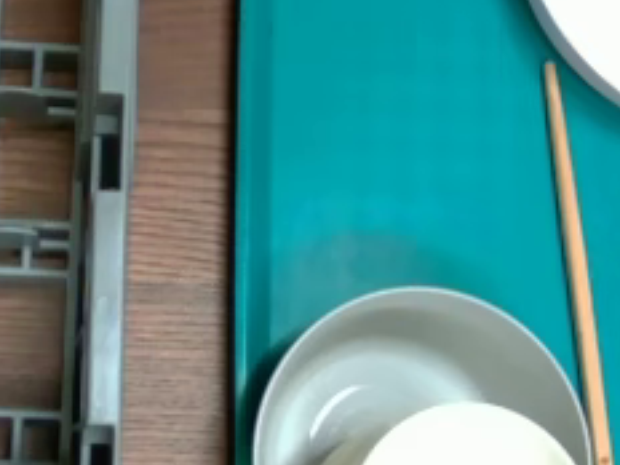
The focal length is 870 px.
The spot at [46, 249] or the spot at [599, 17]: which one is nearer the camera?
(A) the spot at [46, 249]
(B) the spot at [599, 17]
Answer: (A)
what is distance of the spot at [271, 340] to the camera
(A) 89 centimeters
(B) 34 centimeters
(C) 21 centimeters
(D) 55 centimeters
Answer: (B)
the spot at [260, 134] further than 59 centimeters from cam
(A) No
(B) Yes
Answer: (A)
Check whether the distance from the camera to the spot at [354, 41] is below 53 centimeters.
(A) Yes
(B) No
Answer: (A)
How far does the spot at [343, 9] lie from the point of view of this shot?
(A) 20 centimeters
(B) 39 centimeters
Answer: (B)
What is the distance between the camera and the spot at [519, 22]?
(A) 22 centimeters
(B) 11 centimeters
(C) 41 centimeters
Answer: (C)
